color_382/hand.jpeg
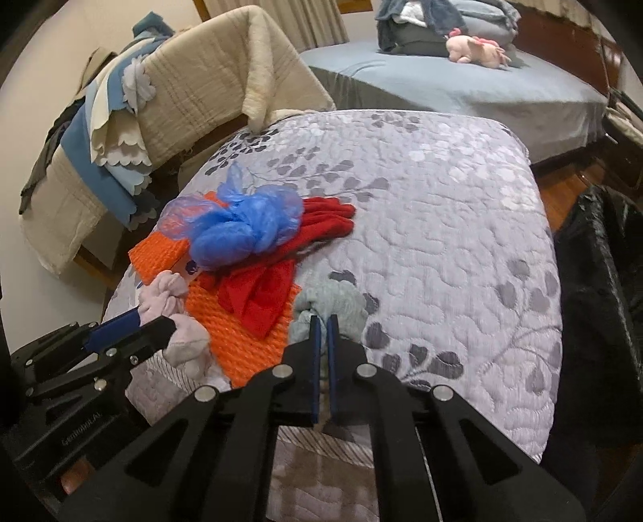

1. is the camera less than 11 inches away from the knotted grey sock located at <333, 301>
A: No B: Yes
B: Yes
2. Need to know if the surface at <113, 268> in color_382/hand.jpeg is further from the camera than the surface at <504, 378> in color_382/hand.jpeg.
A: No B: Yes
B: Yes
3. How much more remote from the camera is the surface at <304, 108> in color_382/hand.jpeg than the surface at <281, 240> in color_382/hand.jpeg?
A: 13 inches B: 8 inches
A: 13 inches
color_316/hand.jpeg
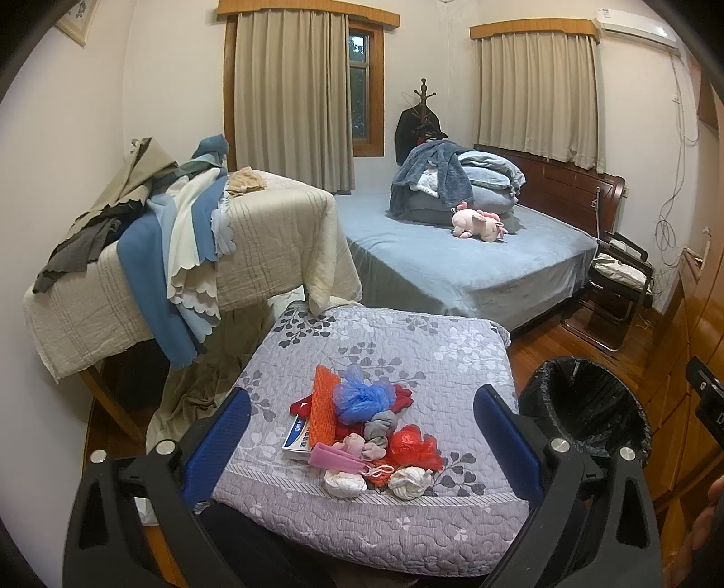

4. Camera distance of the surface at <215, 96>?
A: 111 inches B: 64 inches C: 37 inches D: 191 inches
B: 64 inches
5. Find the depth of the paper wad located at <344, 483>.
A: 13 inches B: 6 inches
A: 13 inches
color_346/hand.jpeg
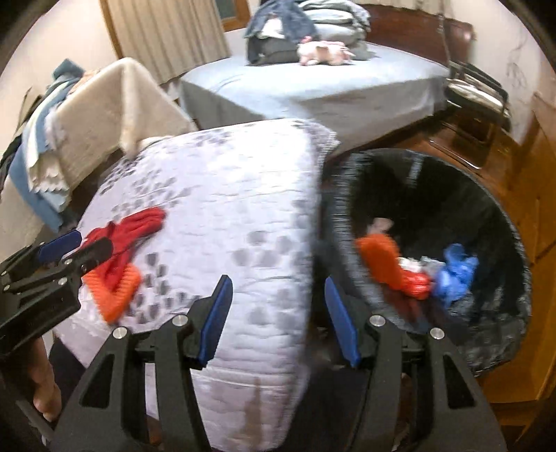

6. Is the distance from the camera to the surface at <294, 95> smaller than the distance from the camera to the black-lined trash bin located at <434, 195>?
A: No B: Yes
A: No
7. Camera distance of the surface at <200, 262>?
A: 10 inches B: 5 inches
A: 10 inches
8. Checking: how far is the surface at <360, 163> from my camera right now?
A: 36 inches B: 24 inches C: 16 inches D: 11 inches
D: 11 inches
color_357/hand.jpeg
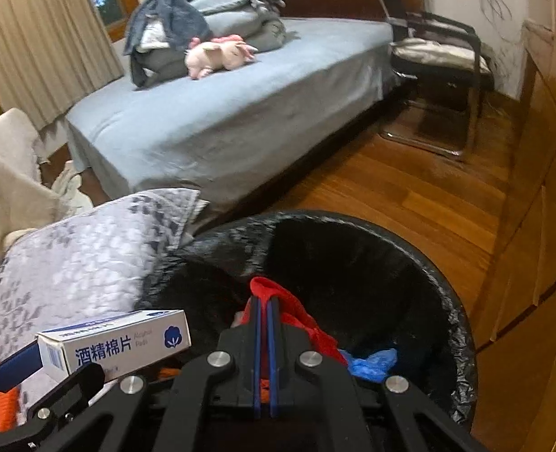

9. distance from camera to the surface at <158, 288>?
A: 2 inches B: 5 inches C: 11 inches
C: 11 inches
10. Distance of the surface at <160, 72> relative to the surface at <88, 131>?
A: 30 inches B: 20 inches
B: 20 inches
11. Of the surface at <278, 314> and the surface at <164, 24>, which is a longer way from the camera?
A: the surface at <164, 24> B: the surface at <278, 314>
A: the surface at <164, 24>
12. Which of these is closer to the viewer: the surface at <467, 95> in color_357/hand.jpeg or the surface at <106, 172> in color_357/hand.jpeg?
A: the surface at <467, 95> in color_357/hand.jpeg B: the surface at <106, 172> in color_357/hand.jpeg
B: the surface at <106, 172> in color_357/hand.jpeg
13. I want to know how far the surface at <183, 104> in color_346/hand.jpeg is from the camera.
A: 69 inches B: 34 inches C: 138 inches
A: 69 inches
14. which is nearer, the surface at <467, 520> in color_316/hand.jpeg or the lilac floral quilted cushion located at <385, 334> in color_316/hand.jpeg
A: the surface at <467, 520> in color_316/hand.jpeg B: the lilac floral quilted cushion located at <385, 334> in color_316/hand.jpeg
A: the surface at <467, 520> in color_316/hand.jpeg
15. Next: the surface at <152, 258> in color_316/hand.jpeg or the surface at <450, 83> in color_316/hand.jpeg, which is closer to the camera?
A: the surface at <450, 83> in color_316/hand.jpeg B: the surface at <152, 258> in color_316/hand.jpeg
B: the surface at <152, 258> in color_316/hand.jpeg
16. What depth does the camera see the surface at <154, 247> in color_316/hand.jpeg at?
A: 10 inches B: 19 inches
B: 19 inches
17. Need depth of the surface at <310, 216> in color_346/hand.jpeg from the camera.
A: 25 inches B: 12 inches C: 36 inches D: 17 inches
B: 12 inches
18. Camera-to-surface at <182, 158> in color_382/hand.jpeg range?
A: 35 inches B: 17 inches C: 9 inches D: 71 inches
D: 71 inches
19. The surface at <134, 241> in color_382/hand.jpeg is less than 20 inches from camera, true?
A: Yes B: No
B: No
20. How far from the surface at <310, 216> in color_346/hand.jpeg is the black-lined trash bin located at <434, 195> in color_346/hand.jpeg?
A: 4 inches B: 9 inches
B: 9 inches
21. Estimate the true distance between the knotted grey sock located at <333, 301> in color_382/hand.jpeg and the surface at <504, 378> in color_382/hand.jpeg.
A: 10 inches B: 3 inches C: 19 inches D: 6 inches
D: 6 inches
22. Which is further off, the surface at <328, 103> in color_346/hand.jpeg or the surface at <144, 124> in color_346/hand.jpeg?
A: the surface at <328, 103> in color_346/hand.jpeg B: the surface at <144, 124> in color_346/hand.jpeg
A: the surface at <328, 103> in color_346/hand.jpeg
